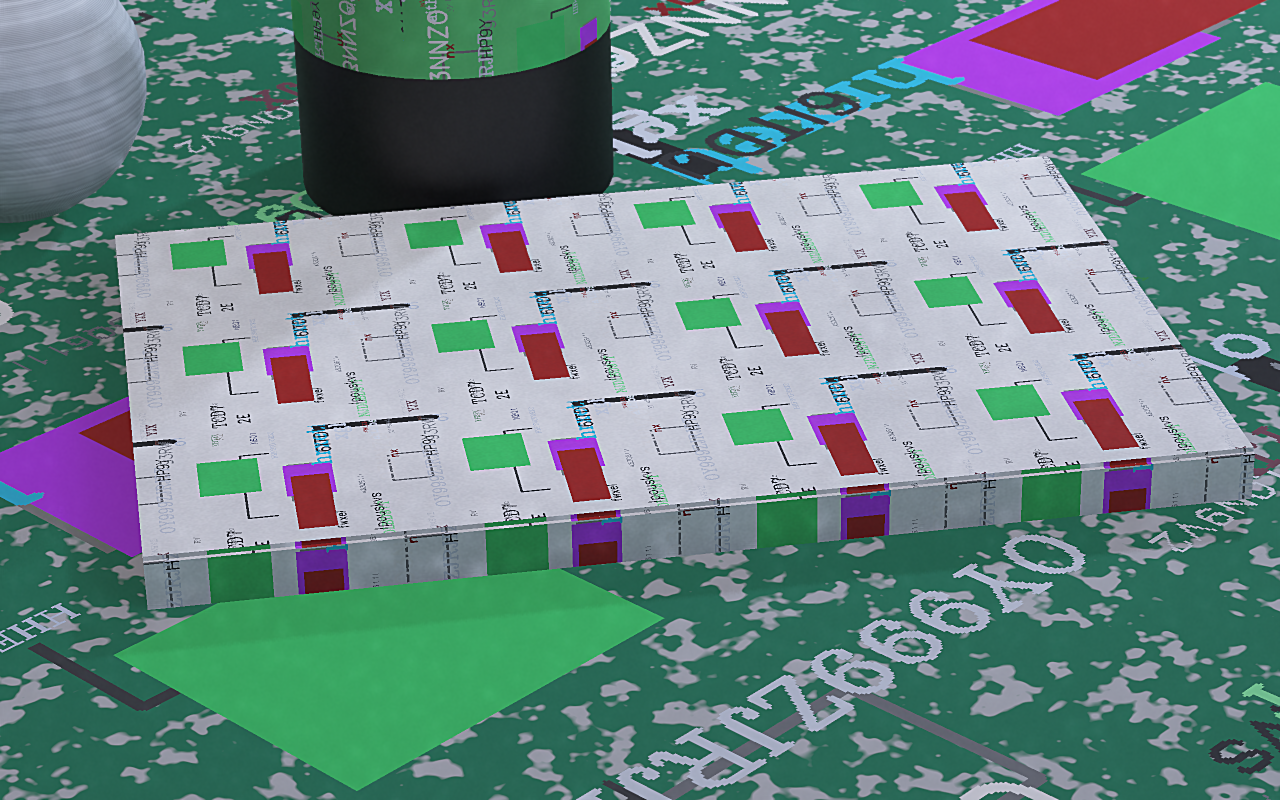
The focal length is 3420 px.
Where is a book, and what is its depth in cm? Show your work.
Location: (646, 380)
Edges: (131, 422), (1162, 319)
Size in the image = sqrt((1162 - 131)^2 + (422 - 319)^2) = 1036 px
True size: about 22.0 cm
Distance = focal length * true size / size in the image = 3420 * 22.0 / 1036 = 72.6 cm
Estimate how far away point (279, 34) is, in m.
0.924
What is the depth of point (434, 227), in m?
0.783
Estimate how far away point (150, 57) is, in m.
0.910
